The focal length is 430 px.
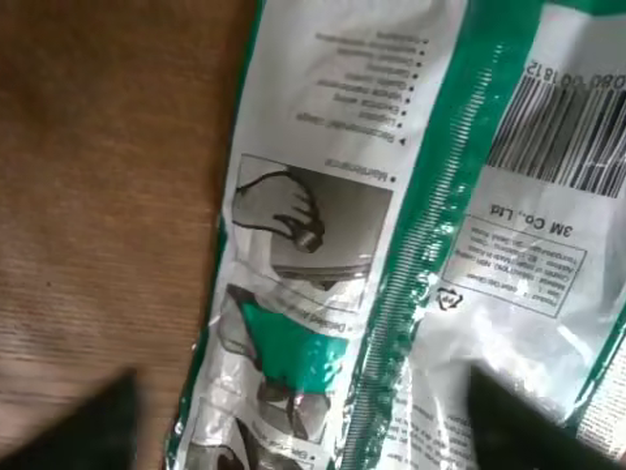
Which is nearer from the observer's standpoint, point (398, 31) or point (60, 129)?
point (398, 31)

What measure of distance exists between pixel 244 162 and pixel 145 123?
4.1 centimetres

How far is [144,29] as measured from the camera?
14.3 centimetres

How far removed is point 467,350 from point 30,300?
0.162 meters

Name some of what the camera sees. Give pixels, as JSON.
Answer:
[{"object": "packet", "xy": [317, 235]}]

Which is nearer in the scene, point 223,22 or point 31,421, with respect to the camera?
point 223,22

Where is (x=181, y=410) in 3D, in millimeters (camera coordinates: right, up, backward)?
(-53, -71, -169)

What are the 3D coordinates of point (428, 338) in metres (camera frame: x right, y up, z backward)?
(0.040, -0.036, -0.149)

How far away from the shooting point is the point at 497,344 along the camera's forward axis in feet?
0.473

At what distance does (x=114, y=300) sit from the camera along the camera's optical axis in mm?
161

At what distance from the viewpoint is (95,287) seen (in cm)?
15.9

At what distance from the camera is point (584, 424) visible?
14.2cm

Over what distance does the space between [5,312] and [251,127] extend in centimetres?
11.9

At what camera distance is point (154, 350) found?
16.6cm

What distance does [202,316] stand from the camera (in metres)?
0.164

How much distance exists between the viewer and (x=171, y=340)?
0.542 feet

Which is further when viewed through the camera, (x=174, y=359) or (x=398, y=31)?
(x=174, y=359)
